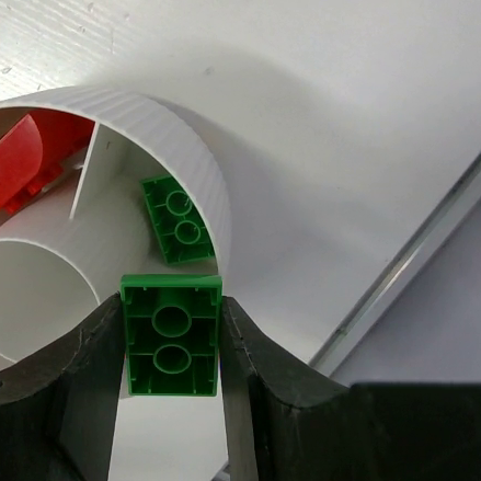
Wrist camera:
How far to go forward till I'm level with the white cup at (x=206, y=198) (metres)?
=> Around 0.046 metres forward.
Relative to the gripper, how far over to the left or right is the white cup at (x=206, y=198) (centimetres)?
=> Something like 1.3 centimetres right.
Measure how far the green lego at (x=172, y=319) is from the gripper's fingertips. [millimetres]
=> About 6 millimetres.
